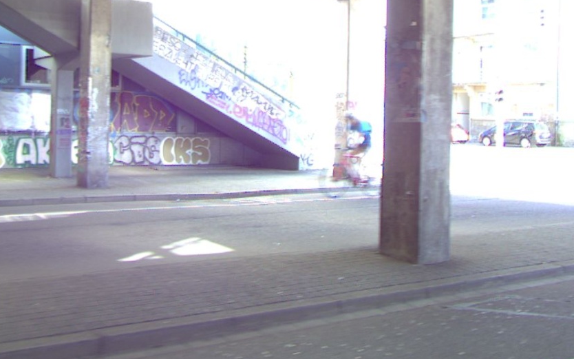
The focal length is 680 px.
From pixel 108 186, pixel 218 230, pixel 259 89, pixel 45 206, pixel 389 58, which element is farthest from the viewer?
pixel 259 89

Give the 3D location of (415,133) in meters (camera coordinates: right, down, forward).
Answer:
(1.22, -0.44, 6.87)

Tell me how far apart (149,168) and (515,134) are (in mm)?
35446

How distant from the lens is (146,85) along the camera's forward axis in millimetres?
17875

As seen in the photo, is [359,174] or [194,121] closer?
[359,174]

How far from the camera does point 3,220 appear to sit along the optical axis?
8.79 meters

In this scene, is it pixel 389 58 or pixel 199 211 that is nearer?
pixel 389 58

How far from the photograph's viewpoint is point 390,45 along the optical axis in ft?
22.9

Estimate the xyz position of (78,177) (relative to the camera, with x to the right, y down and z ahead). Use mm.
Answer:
(-4221, -11, 13318)

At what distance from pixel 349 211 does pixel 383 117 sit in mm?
3749

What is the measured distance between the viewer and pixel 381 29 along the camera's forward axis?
702cm

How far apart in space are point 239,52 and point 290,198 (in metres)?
8.42

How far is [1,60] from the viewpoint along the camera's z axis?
15.3m

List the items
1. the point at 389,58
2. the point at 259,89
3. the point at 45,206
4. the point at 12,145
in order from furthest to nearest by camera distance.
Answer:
the point at 259,89, the point at 12,145, the point at 45,206, the point at 389,58

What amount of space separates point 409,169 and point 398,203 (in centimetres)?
35

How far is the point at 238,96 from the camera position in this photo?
17.6 meters

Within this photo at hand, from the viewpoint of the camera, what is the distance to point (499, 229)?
8969mm

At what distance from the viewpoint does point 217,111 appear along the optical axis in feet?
58.8

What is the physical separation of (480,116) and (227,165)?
127 ft

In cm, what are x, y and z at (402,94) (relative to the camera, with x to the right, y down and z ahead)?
(111, -81, 691)

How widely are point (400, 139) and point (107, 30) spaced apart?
886cm

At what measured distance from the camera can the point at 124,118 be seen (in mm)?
17632

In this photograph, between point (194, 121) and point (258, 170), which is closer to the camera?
point (258, 170)
